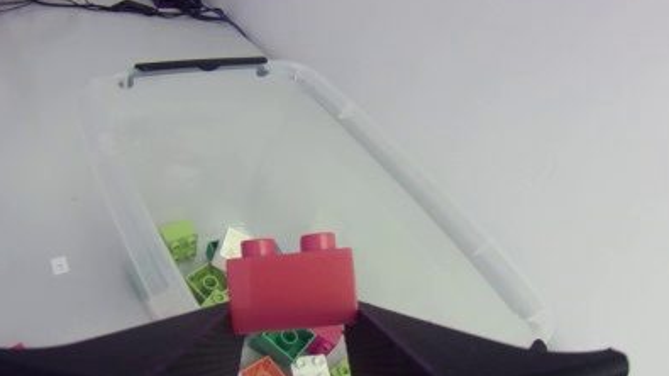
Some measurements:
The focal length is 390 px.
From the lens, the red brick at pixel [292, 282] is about 3.5 inches away.
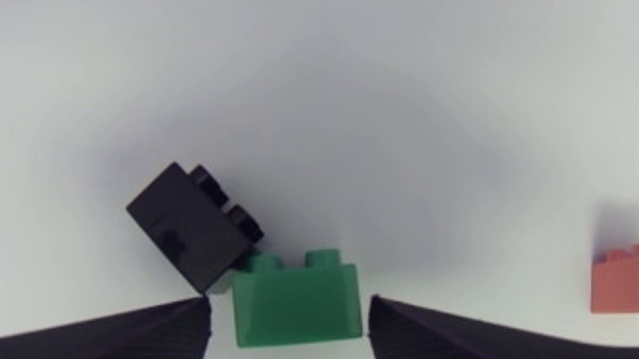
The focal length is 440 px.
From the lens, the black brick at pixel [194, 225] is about 4.3 inches away.
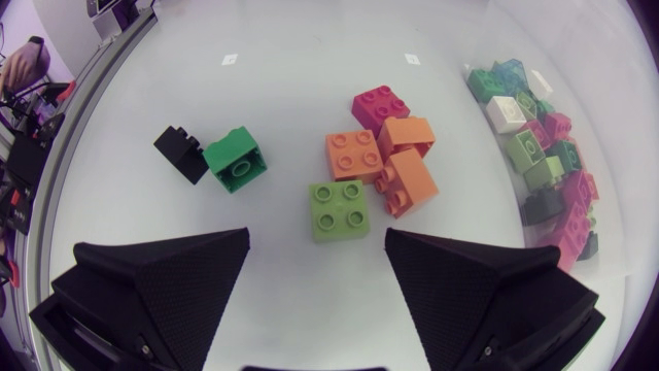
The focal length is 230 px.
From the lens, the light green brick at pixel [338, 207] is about 5.1 inches away.
